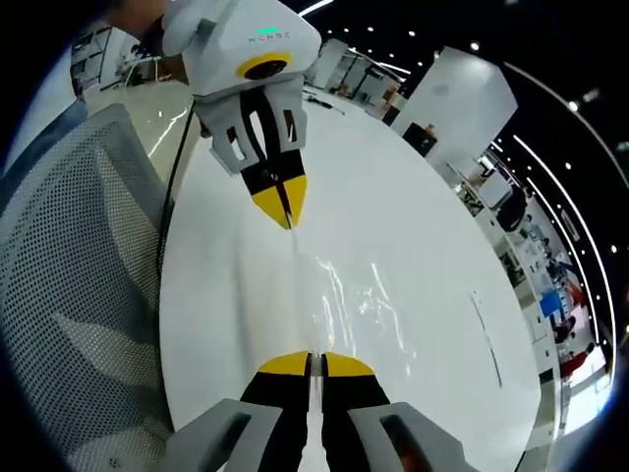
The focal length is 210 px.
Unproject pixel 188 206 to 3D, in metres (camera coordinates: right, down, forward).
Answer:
(-0.166, -0.055, 0.231)

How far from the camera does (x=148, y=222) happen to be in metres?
0.188

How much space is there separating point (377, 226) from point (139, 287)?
377 mm

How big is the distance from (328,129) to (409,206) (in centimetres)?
37.8

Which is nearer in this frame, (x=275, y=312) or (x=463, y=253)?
(x=275, y=312)

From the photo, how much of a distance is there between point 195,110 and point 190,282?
160 mm

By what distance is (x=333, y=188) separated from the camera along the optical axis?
1.276 ft

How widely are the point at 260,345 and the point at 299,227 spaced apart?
16.7 centimetres

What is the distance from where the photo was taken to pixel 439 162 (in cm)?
195.6

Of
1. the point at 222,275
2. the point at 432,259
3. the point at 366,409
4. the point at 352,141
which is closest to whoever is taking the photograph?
the point at 366,409

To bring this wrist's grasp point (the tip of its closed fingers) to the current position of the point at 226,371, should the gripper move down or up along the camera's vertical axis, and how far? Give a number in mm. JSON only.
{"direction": "down", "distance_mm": 54}

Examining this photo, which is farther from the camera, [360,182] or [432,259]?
[360,182]

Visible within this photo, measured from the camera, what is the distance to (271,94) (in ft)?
0.394

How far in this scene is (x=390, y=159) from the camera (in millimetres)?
693

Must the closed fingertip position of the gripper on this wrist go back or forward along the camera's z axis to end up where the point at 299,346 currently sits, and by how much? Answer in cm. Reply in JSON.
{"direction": "forward", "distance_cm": 6.4}

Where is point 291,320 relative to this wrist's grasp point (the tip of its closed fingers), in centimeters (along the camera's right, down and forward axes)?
(-3.6, 1.9, 7.8)

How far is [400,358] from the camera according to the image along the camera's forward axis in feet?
0.738

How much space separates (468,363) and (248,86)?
1.613 ft

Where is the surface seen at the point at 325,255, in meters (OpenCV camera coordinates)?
(0.014, 0.009, 0.278)

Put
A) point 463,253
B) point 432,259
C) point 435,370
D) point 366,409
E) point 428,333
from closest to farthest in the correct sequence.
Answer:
1. point 366,409
2. point 435,370
3. point 428,333
4. point 432,259
5. point 463,253

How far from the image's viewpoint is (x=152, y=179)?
7.58 inches

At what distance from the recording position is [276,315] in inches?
7.96

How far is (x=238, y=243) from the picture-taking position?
0.234 m

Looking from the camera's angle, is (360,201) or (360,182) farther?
(360,182)

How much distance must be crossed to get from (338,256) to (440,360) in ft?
0.772

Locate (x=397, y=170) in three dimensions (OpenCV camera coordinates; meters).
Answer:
(0.284, -0.270, 0.642)

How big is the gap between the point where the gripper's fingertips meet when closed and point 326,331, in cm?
9.3
